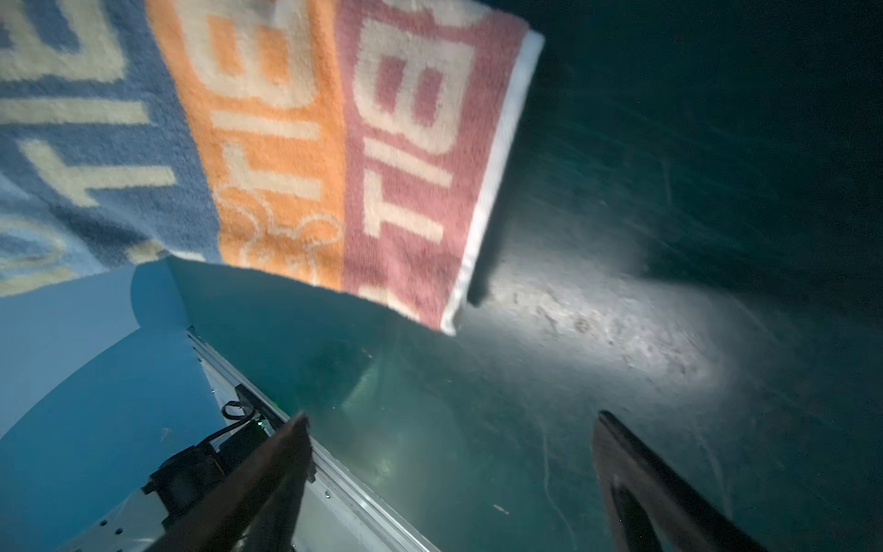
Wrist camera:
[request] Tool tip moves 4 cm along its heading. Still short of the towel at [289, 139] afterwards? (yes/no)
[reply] yes
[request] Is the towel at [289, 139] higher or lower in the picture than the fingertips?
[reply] higher
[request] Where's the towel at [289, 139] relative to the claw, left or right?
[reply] left
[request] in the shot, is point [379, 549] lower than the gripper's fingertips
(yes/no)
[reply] yes
